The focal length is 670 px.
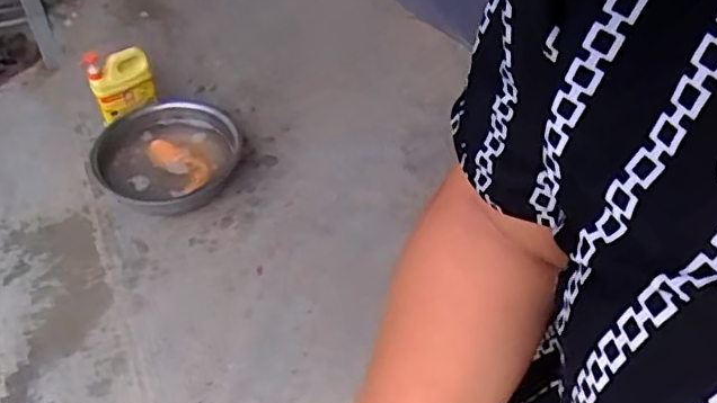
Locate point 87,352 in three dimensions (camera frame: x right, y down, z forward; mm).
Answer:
(-623, 347, 1586)

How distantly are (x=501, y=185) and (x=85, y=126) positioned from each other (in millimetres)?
1712

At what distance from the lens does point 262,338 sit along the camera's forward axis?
1.39 metres

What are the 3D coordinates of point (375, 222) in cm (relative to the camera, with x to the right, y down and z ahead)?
(4.1, 4.8, 156.1)

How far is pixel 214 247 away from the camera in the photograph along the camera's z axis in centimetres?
151.8

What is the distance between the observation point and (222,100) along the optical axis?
1812 millimetres

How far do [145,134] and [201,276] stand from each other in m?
0.39

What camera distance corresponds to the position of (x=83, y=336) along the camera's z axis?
1.62m

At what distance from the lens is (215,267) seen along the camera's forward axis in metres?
1.49

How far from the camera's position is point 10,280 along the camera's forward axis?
1.73m

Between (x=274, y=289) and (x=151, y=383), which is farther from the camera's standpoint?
(x=274, y=289)

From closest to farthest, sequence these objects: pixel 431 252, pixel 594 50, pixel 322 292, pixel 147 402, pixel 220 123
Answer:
pixel 594 50
pixel 431 252
pixel 147 402
pixel 322 292
pixel 220 123

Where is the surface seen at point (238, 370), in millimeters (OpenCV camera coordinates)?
(-232, 328, 1327)

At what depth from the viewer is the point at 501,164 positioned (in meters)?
0.30

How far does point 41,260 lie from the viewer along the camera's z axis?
67.69 inches

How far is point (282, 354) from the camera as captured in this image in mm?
1352

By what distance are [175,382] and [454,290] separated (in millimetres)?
1077

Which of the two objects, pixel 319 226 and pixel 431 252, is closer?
pixel 431 252

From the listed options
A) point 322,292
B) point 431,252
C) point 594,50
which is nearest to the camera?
point 594,50

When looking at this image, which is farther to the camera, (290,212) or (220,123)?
(220,123)

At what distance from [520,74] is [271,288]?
4.054 ft

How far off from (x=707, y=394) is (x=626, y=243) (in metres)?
0.04

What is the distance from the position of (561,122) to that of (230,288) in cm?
130.3
